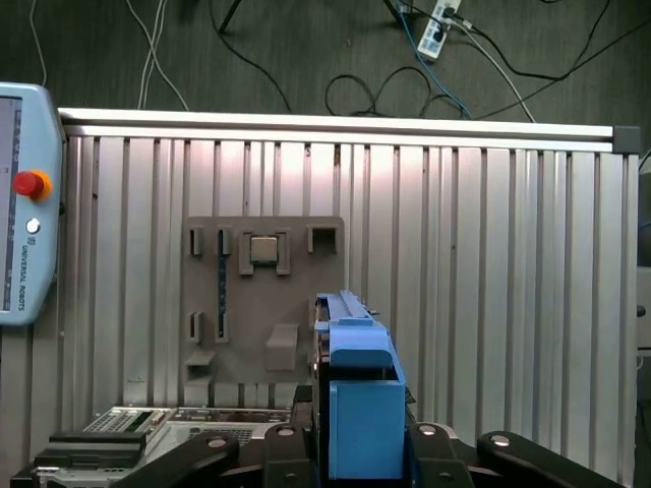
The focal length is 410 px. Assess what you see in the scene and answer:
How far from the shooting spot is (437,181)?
0.55 meters

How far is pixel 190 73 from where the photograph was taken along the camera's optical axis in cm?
137.3

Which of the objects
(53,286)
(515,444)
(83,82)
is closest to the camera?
(515,444)

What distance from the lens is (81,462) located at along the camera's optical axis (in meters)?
0.38

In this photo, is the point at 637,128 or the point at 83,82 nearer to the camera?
the point at 637,128

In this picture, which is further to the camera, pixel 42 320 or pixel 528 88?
pixel 528 88

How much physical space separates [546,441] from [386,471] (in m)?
0.56

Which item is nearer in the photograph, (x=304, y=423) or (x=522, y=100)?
(x=304, y=423)

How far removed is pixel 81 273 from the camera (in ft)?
1.73

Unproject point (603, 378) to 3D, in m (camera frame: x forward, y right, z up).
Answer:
(0.549, 0.386, -0.179)

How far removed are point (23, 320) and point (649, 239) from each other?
5.185 feet

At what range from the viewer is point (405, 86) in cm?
139.6

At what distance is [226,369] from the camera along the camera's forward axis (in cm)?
52.8

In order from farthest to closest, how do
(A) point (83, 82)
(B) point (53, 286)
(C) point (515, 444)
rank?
(A) point (83, 82) > (B) point (53, 286) > (C) point (515, 444)

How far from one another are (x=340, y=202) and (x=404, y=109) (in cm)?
98.7

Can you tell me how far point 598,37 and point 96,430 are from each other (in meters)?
1.85

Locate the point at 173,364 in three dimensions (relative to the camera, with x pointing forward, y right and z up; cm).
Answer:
(52.9, -19.7, -15.3)

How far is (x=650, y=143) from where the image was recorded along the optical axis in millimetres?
1426

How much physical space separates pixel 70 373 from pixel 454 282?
0.52 m

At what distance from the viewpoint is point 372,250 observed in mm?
542

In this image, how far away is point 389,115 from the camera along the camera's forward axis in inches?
54.89

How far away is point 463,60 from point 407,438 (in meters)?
1.55

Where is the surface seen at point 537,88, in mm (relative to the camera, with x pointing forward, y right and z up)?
(1420, 762, 568)
